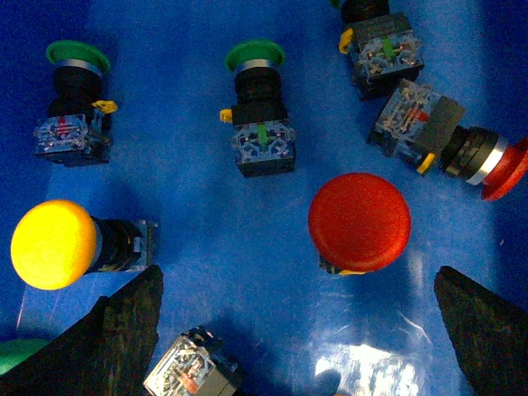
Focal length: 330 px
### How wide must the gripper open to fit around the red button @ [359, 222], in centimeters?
I'd estimate 3.6 centimeters.

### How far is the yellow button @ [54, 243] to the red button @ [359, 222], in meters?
I'd say 0.118 meters.

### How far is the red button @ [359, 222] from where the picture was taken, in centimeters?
I'd estimate 11.6 centimeters.

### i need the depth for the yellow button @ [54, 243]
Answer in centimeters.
Maybe 13.0 centimeters.

